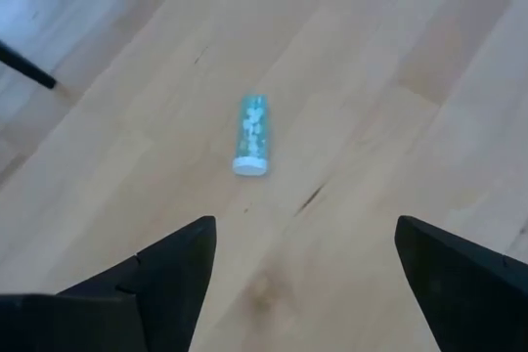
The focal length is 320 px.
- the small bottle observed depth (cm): 24.5
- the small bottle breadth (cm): 2.3
